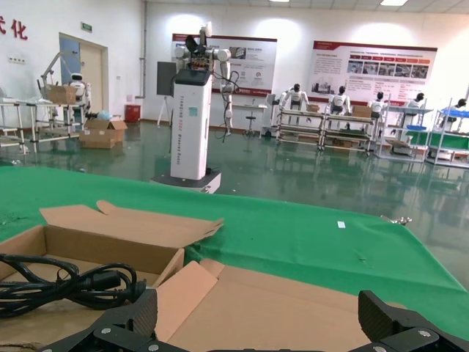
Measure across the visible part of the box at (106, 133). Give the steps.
Actual span: about 73.0 cm
Endpoints: (80, 132), (123, 135)
Apparent span = sqrt((123 - 80)^2 + (135 - 132)^2) = 43 px
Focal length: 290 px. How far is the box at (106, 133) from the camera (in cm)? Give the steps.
Distance from the camera = focal length * actual span / apparent span = 290 * 73.0 / 43 = 492.3 cm
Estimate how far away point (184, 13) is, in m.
6.480
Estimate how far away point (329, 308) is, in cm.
39.6
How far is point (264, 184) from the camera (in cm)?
357.7
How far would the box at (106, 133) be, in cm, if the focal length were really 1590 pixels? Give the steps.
Distance from the camera = focal length * actual span / apparent span = 1590 * 73.0 / 43 = 2699.3 cm
